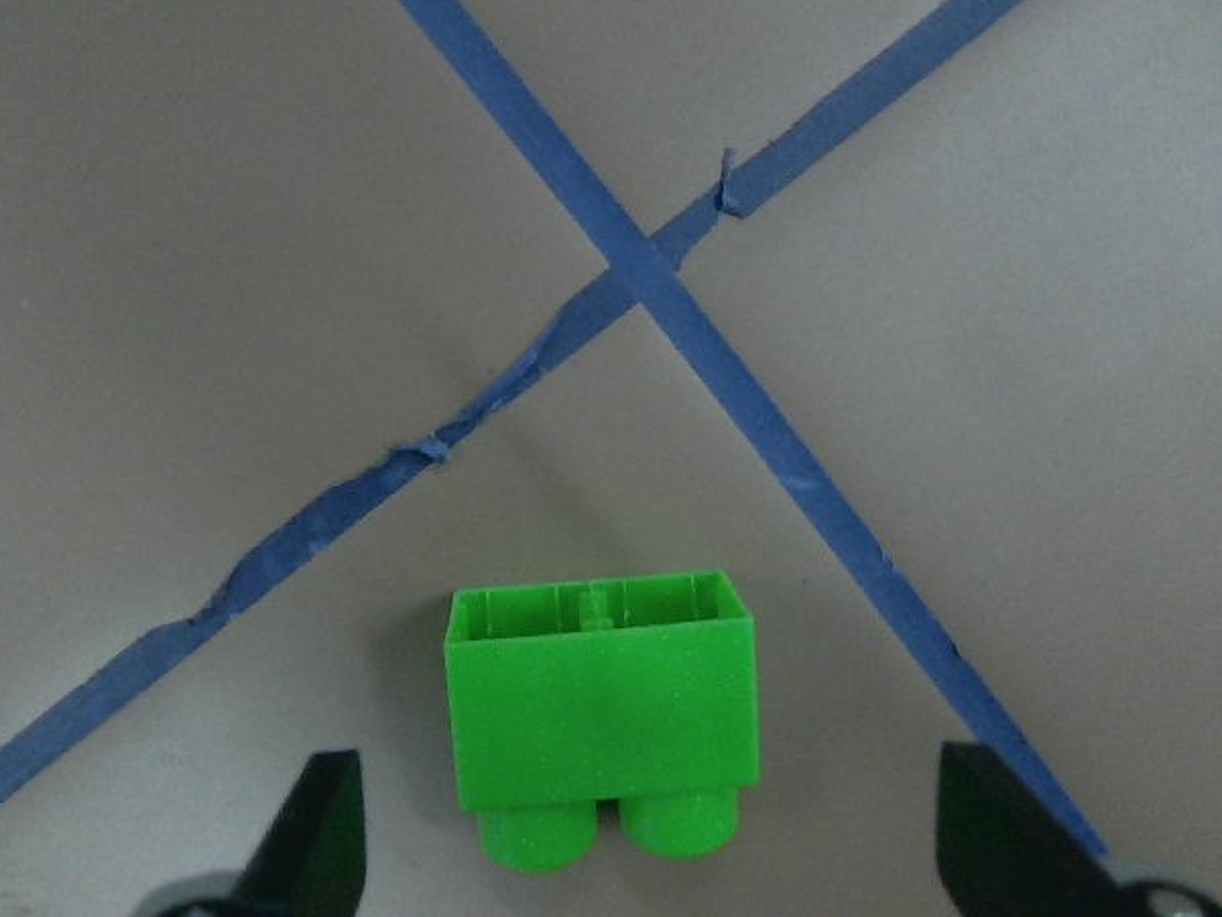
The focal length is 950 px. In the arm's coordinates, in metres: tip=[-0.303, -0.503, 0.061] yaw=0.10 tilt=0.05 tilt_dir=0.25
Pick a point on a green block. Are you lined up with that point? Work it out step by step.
Green block: at (608, 688)
Spot straight below the gripper: (627, 702)
Error right in the image ≈ -0.004 m
Error up in the image ≈ 0.003 m
Image right, in the arm's axes = (cos(yaw), sin(yaw)) = (cos(0.10), sin(0.10)) = (0.995, 0.100)
Image up, in the arm's axes = (-sin(yaw), cos(yaw)) = (-0.100, 0.995)
Move = error right × image right + error up × image up = -0.004 × (0.995, 0.100) + 0.003 × (-0.100, 0.995) = (-0.004, 0.003) m
Goal = tip + move = (-0.303, -0.503) + (-0.004, 0.003) = (-0.307, -0.500) m
Length of the move = √((-0.004)² + 0.003²) = 0.005 m
Lined up (within 0.02 m)? 0.005 < 0.02, so yes
